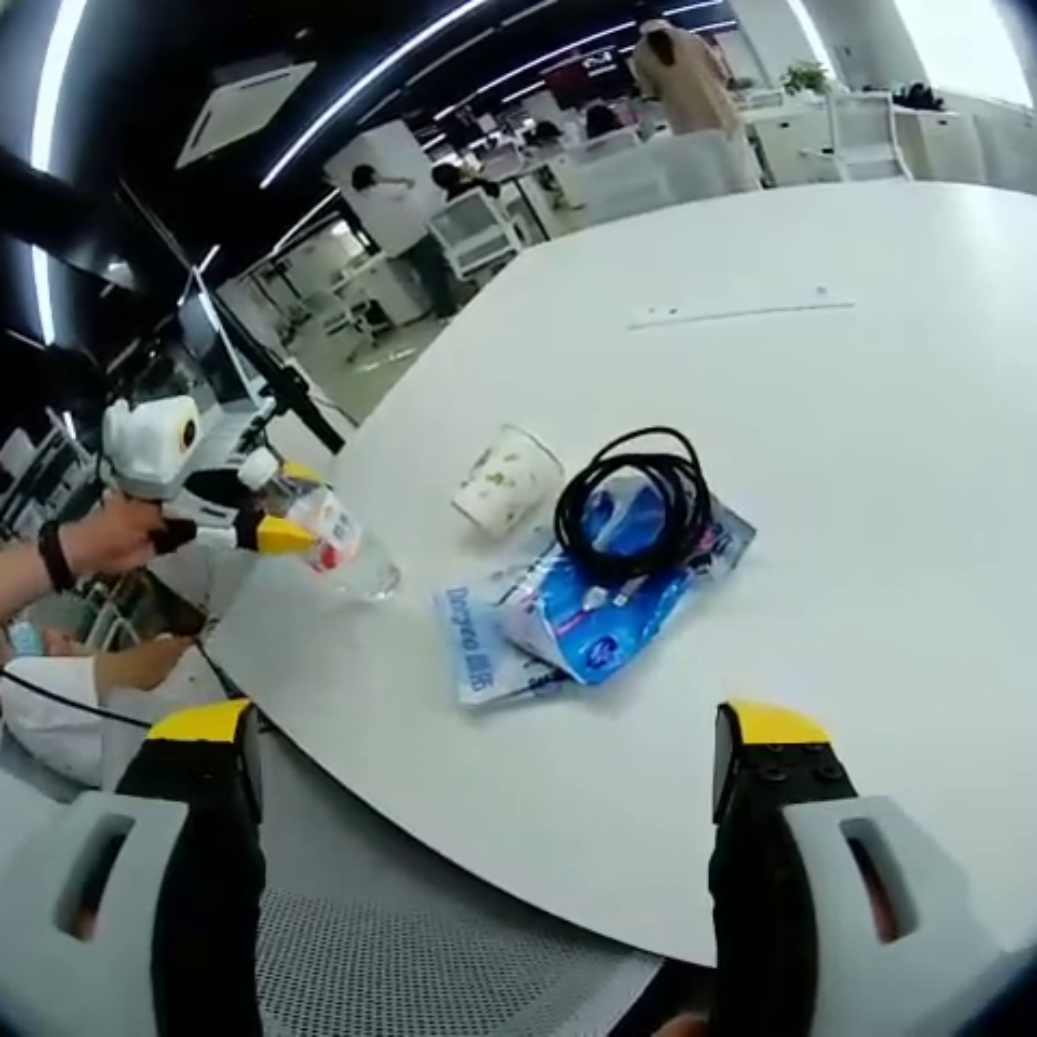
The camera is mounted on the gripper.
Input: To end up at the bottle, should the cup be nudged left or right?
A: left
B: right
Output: A
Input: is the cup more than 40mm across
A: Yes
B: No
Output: A
